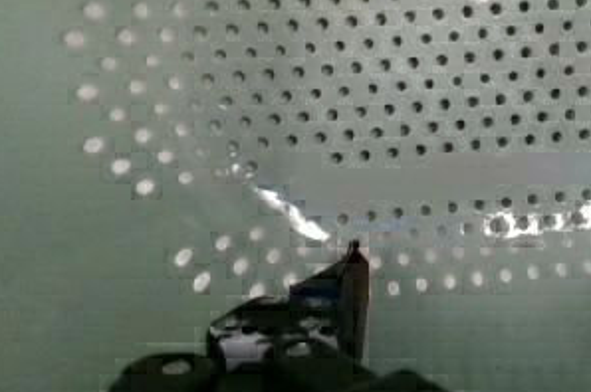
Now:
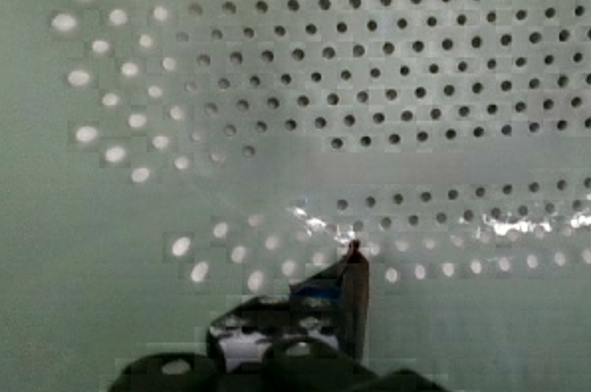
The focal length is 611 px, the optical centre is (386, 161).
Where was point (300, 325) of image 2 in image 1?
on the gripper
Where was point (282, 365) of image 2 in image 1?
on the gripper
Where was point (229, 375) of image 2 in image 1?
on the gripper
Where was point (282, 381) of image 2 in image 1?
on the gripper
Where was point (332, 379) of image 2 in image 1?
on the gripper
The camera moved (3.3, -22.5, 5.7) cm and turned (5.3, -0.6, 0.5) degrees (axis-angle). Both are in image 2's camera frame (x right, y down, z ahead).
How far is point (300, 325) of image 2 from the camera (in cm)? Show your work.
Same point in image 1: it moves with the camera, so can't triangulate
Estimated depth ≈ 11.5 cm
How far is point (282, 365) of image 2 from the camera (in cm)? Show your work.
Same point in image 1: it moves with the camera, so can't triangulate
Estimated depth ≈ 10.0 cm
